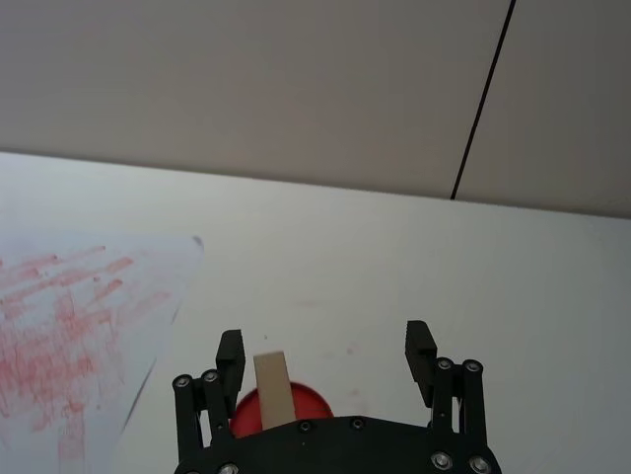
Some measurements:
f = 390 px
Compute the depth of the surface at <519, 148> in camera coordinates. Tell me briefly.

The surface at <519, 148> sits about 40.6 cm away.

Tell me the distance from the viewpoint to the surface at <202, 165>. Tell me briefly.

I'd estimate 44.1 cm.

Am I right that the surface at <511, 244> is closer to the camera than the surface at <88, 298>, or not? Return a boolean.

False

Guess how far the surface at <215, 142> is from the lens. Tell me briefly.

Close to 41.8 cm.

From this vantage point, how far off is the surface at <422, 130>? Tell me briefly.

Close to 39.5 cm.

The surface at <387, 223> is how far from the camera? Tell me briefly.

Around 39.5 cm.

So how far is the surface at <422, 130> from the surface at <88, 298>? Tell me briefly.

It comes to 34.1 cm.

